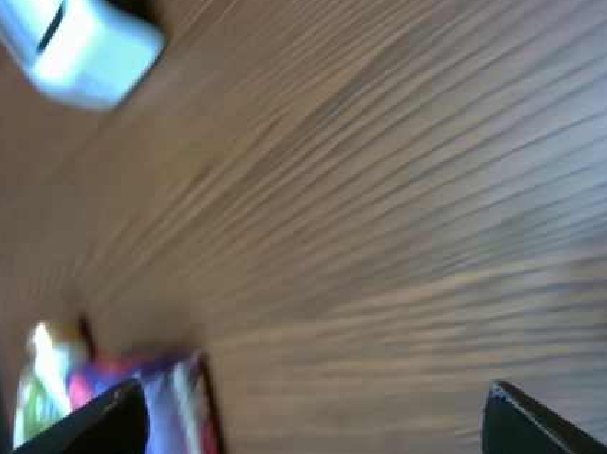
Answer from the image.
What's the approach distance from the fingertips to the white scanner at (81, 36), in centimetres?
Answer: 26.8 centimeters from the fingertips.
sideways offset the white scanner at (81, 36) vs gripper
Use centimetres.
Answer: About 15.8 centimeters left, I think.
I'm the arm. In my wrist camera, how far is the white scanner at (81, 36) above or below where I'm pointing, in centimetres?
Answer: Around 6.3 centimeters up, I think.
